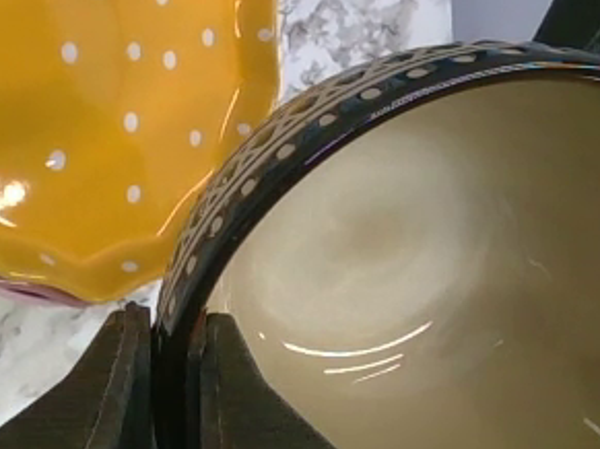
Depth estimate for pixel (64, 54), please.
29.7 cm.
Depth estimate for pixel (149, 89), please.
33.6 cm.
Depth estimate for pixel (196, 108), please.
36.3 cm.
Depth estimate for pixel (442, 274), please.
19.0 cm.
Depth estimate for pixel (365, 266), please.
18.6 cm.
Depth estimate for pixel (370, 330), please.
19.0 cm.
